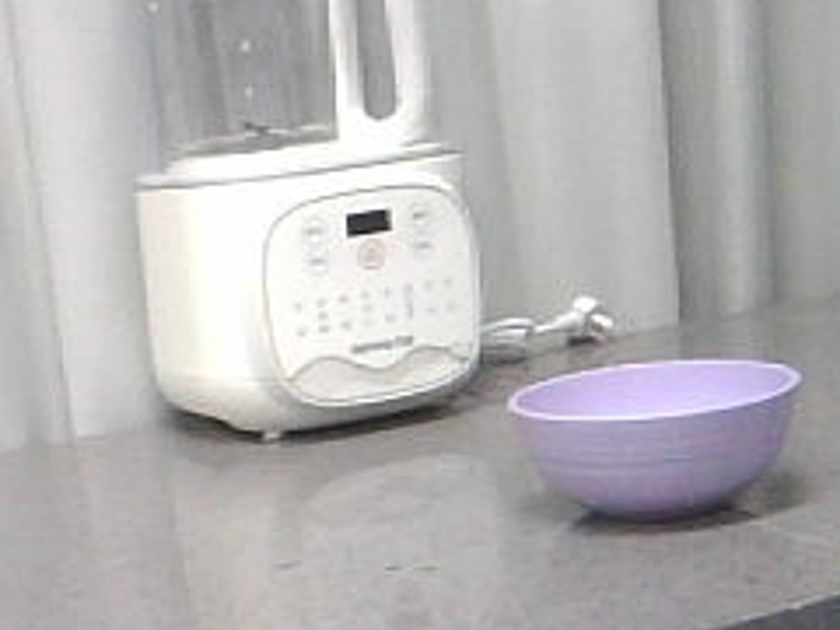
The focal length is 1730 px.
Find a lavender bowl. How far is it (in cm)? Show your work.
Location: (666, 439)
Endpoints: (523, 439), (782, 439)
Span in pixels = 782 - 523 = 259 px
Physical span ≈ 11.6 cm
Distance from the camera = focal length * physical span / span in pixels = 1730 * 11.6 / 259 = 77.5 cm
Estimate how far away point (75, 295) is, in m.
1.195
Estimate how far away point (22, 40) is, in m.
1.161
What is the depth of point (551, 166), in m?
1.332
